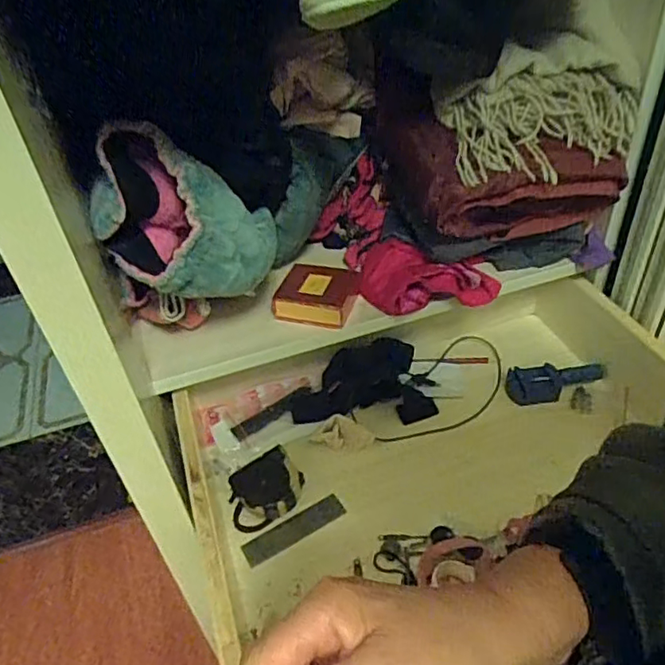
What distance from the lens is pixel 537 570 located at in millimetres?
265

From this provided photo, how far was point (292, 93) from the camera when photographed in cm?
63.2

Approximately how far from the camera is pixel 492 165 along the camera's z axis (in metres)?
0.573

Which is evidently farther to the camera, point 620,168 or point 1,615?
point 1,615

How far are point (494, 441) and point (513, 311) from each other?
0.723ft

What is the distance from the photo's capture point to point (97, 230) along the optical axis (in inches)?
19.64

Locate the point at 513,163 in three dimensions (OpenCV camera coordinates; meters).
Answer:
(0.176, -0.165, 0.574)

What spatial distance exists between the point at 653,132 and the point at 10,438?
1714 millimetres

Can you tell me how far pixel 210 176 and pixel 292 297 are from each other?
17.6cm

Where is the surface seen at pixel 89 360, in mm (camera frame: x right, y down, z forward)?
(-176, 20, 426)

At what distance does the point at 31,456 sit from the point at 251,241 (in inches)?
53.95

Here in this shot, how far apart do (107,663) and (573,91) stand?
1.283 meters

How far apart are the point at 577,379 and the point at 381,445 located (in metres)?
0.251

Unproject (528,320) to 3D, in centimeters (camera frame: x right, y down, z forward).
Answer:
(27.1, -1.6, 81.4)

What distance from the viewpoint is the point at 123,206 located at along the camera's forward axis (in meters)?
0.477

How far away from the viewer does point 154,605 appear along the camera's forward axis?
4.155ft

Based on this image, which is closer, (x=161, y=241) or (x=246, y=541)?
(x=161, y=241)

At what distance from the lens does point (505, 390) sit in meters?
0.698

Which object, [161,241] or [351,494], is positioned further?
[351,494]

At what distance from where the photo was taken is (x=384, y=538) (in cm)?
58.1

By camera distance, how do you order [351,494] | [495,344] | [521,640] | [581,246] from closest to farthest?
[521,640] → [351,494] → [581,246] → [495,344]

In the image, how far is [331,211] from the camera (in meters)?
0.738

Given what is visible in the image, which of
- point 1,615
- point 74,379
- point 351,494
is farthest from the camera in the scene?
point 1,615
